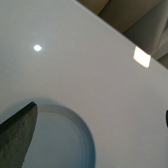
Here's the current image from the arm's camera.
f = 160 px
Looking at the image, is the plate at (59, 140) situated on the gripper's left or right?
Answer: left
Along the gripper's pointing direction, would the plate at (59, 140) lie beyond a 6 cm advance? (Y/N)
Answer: Y
